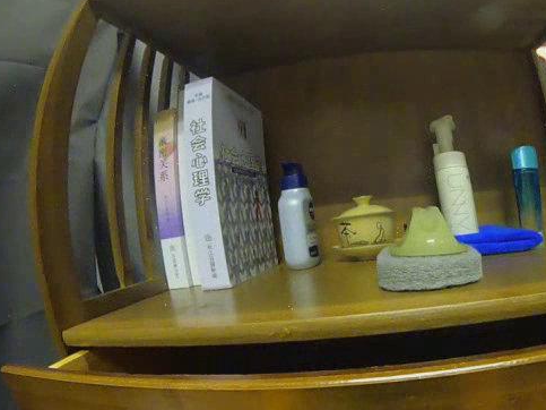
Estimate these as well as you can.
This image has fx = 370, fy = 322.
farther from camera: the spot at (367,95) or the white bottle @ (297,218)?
The spot at (367,95)
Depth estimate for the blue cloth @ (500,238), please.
0.329 m
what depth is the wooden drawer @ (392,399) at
0.112 m
